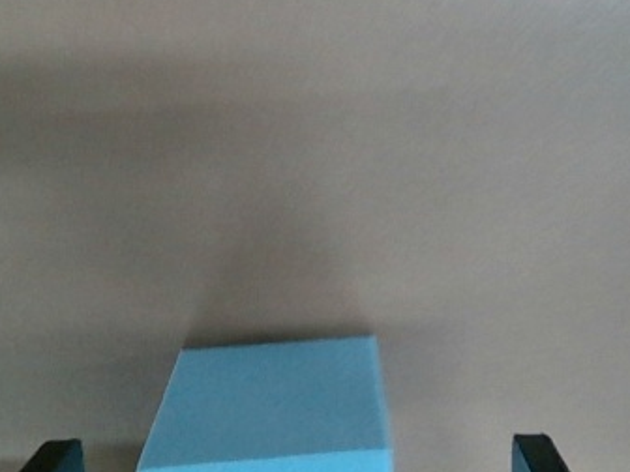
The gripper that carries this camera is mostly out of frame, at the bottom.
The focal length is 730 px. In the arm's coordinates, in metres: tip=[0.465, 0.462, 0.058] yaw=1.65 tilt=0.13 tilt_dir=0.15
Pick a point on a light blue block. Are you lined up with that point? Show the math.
Light blue block: pixel (265, 465)
Spot straight below the gripper: (300, 450)
Error right in the image ≈ -0.007 m
Error up in the image ≈ 0.000 m
Image right, in the arm's axes = (cos(yaw), sin(yaw)) = (cos(1.65), sin(1.65)) = (-0.079, 0.997)
Image up, in the arm's axes = (-sin(yaw), cos(yaw)) = (-0.997, -0.079)
Move = error right × image right + error up × image up = -0.007 × (-0.079, 0.997) + 0.000 × (-0.997, -0.079) = (0.001, -0.007) m
Target = tip + move = (0.465, 0.462) + (0.001, -0.007) = (0.466, 0.455) m
Length of the move = √(0.001² + (-0.007)²) = 0.007 m
Lined up (within 0.02 m)? 0.007 < 0.02, so yes
